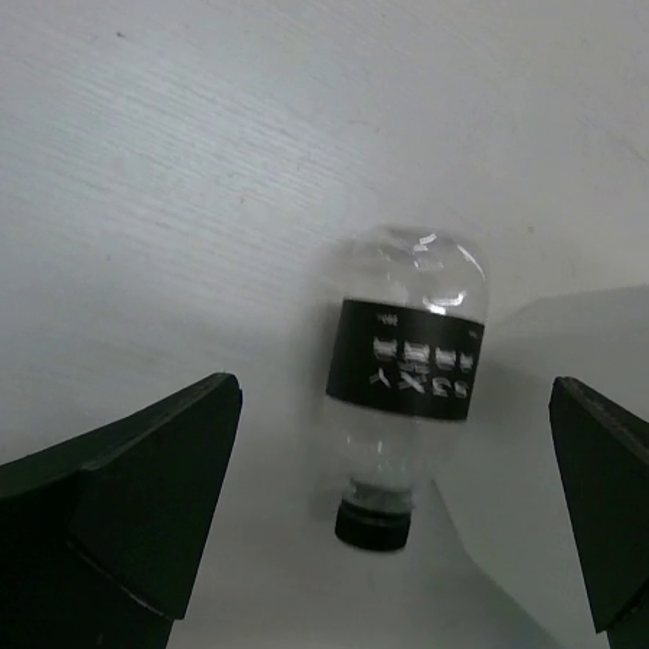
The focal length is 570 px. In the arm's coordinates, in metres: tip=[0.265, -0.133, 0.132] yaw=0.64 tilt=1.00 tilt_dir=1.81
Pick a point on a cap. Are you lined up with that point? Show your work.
Cap: pixel (375, 531)
Where the gripper would land if lowered straight down: (264, 361)
Gap right in the image ≈ 0.038 m
Gap up in the image ≈ -0.072 m
Image right, in the arm's axes = (cos(yaw), sin(yaw)) = (cos(0.64), sin(0.64)) = (0.802, 0.597)
Image up, in the arm's axes = (-sin(yaw), cos(yaw)) = (-0.597, 0.802)
Move = gap right · image right + gap up · image up = 0.038 · (0.802, 0.597) + (-0.072) · (-0.597, 0.802) = (0.073, -0.035) m
New position = tip + move = (0.265, -0.133) + (0.073, -0.035) = (0.338, -0.168) m
Length of the move = √(0.073² + (-0.035)²) = 0.081 m
Lined up (within 0.02 m)? 0.081 ≥ 0.02, so no
